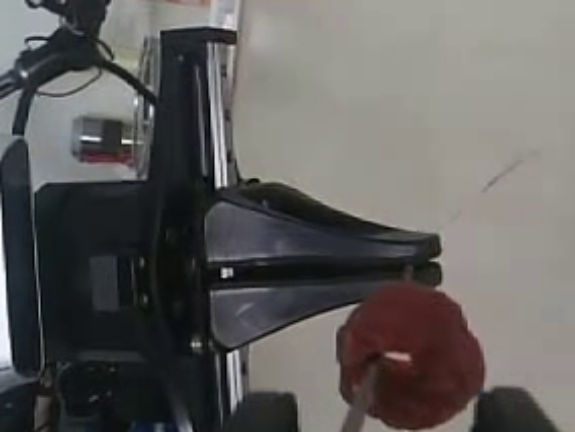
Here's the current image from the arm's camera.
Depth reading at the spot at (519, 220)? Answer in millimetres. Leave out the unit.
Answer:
491
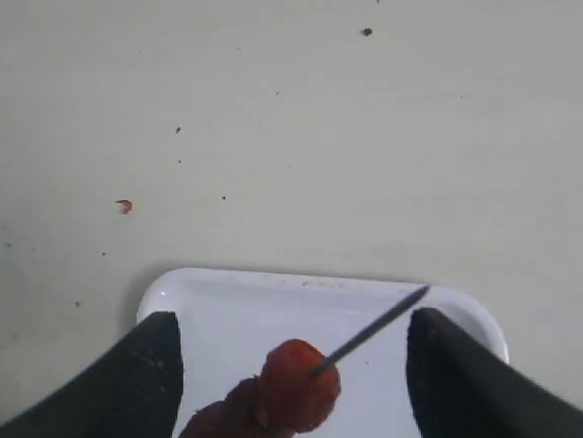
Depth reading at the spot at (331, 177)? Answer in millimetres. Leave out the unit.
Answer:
271
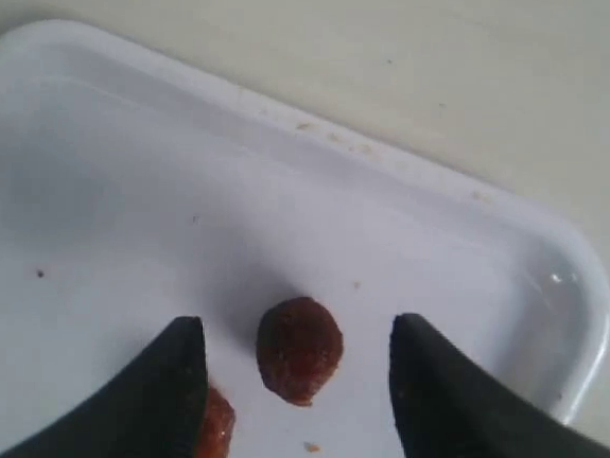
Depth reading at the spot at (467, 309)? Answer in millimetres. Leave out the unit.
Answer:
151
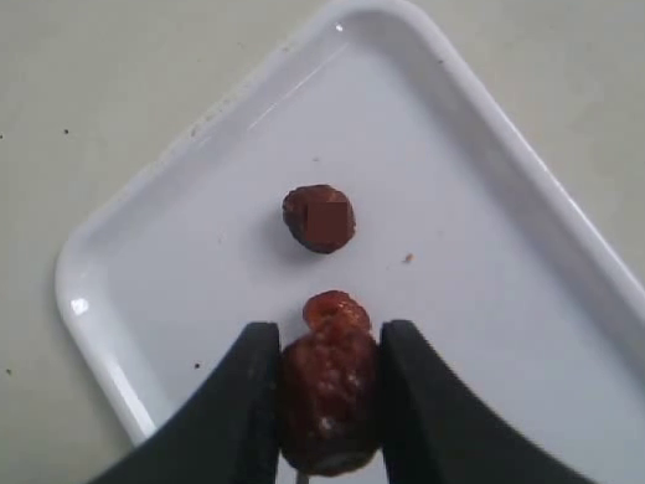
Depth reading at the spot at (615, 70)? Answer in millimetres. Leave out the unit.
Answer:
194
